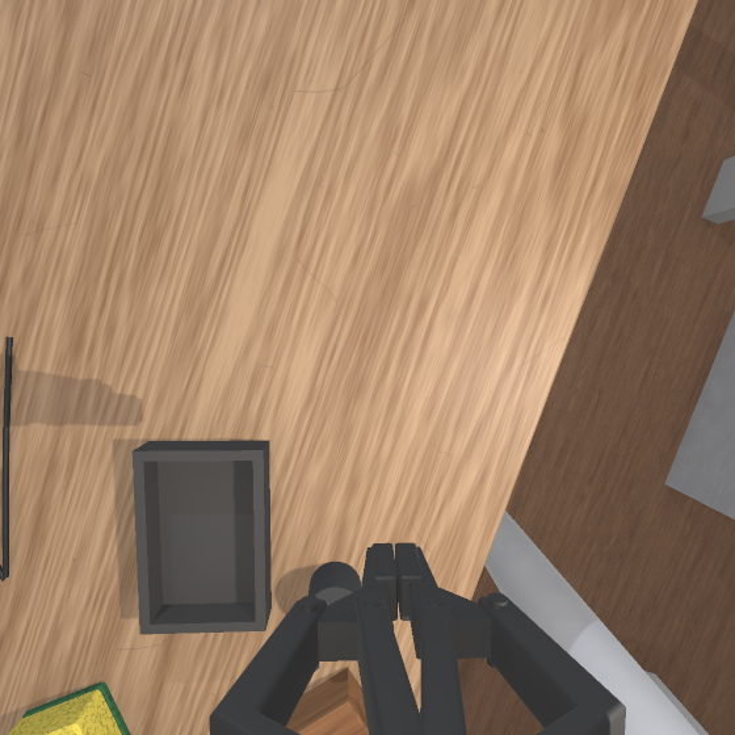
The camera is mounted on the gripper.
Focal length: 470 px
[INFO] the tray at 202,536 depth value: 31 centimeters
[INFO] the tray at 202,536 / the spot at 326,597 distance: 9 centimeters
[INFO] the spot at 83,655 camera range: 32 centimeters
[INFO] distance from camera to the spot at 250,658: 32 centimeters
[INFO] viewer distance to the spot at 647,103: 30 centimeters
